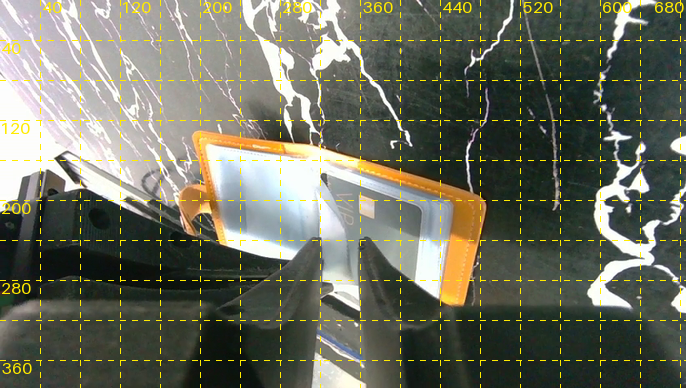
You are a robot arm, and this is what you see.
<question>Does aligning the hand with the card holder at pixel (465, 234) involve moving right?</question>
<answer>Yes.</answer>
